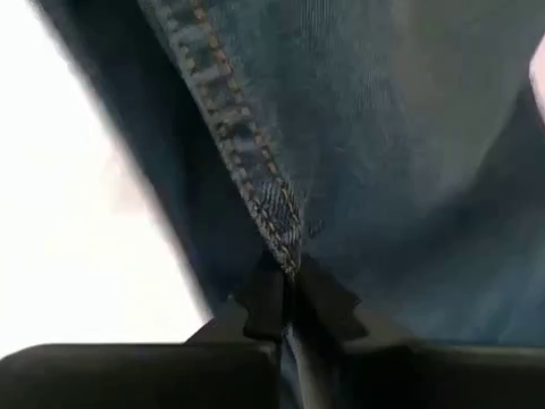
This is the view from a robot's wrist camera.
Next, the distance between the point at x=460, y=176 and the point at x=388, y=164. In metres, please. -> 0.053
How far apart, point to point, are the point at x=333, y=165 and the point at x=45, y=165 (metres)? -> 0.138
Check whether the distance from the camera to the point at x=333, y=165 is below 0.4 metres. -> Yep
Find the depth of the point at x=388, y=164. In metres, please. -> 0.197
